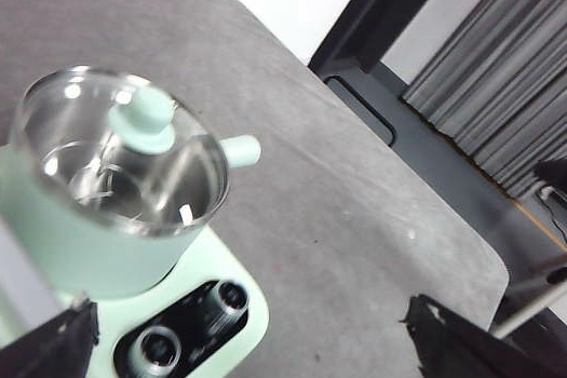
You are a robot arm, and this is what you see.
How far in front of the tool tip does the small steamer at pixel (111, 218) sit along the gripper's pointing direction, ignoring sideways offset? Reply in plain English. Measured along the approach axis, the fingertips are short of the small steamer at pixel (111, 218) by 17.6 centimeters.
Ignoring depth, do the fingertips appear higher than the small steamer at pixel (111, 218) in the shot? No.
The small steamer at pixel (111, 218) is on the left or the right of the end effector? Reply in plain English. In this image, the small steamer at pixel (111, 218) sits on the gripper's left.
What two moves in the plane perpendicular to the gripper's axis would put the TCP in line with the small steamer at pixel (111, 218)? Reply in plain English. The in-plane displacement from the gripper axis to the small steamer at pixel (111, 218) amounts to 9.0 centimeters left and 5.0 centimeters down.
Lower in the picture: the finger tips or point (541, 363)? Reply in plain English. Point (541, 363) is lower in the picture.
